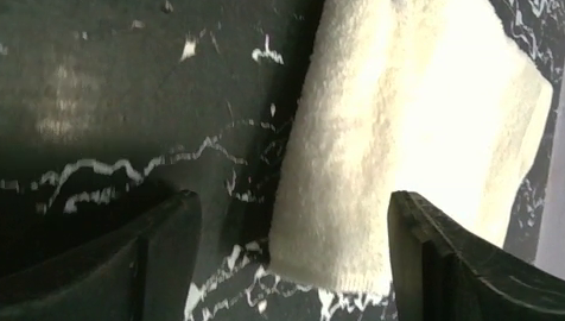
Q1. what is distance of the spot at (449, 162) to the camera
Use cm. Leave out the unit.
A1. 28

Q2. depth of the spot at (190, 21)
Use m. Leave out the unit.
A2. 0.15

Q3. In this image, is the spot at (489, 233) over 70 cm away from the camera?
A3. no

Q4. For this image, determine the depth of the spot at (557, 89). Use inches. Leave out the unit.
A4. 24

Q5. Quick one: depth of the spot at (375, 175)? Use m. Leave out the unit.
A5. 0.18

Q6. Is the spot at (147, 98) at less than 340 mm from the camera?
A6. yes

